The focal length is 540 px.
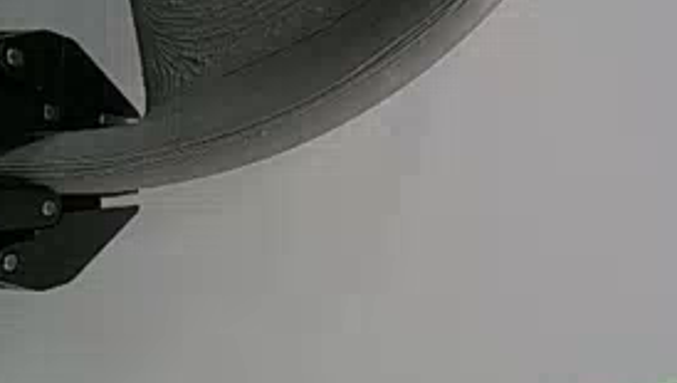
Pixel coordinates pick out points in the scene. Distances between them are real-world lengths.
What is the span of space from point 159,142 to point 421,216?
0.151 meters

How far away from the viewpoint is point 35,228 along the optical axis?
0.114 metres

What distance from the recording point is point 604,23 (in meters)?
0.232

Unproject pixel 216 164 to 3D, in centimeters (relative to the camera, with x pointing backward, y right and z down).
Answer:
(-11.5, -2.6, -0.6)

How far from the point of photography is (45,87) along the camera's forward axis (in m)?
0.122

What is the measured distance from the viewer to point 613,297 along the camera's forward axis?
0.795 ft

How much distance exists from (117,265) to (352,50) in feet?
0.608

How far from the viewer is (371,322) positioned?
24.8 cm

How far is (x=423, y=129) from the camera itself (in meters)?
0.239

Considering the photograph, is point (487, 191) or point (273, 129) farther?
point (487, 191)

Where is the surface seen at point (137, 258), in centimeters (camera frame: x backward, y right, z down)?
(-25.0, -9.2, 3.0)

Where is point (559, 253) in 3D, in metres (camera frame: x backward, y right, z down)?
(-0.242, 0.101, 0.028)

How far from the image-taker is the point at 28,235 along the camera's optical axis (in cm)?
11.4

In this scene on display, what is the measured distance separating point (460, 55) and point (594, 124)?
0.068 meters

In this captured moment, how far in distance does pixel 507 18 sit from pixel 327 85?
6.26 inches

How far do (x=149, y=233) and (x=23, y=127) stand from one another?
0.136 meters

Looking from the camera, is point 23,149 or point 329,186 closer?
point 23,149

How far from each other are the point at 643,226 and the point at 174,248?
0.704 ft

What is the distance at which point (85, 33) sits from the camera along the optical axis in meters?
0.241

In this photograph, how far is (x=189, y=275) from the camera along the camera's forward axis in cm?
24.9

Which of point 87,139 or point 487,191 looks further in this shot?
point 487,191
